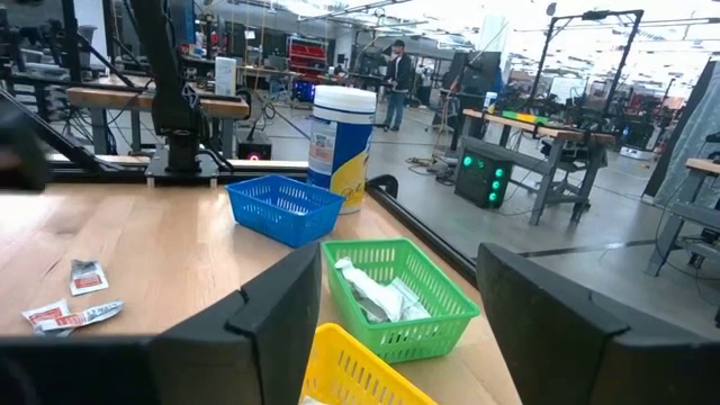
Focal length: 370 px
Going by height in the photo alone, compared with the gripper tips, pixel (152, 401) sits lower.
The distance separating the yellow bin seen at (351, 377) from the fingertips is 195mm.
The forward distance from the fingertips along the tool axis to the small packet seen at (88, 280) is 240mm.
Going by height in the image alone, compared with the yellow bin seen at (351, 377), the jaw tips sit higher.
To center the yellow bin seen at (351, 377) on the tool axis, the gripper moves 18mm left and 159mm down.
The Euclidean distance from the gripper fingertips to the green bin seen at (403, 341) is 253mm.
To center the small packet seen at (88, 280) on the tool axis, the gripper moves 305mm left and 159mm down.
